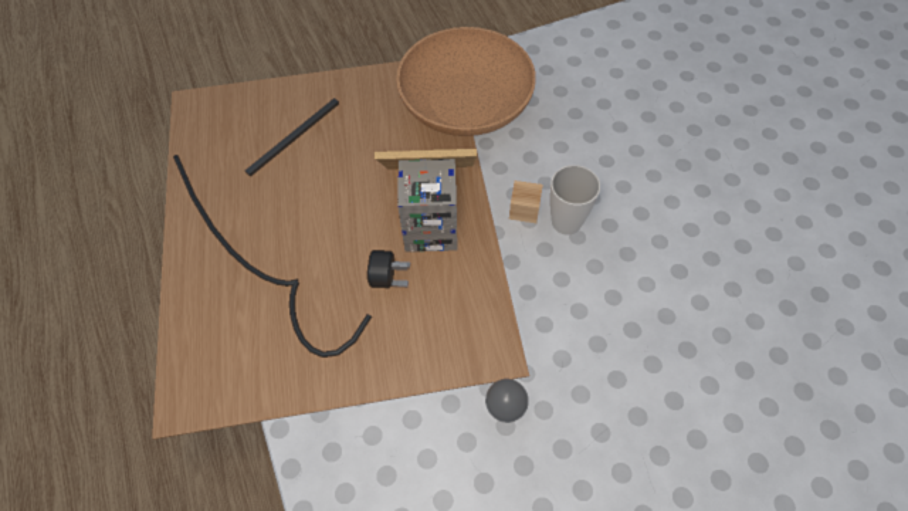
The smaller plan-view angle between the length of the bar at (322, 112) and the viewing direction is 42°.
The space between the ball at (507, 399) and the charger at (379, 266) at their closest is 5.4 inches.
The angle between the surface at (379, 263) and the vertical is 88°.
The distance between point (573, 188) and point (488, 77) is 8.3 inches.
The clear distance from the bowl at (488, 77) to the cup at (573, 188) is 4.0 inches.
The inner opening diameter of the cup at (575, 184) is 1.8 inches.
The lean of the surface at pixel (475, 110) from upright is 90°.
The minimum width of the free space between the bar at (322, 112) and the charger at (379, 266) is 7.4 inches.
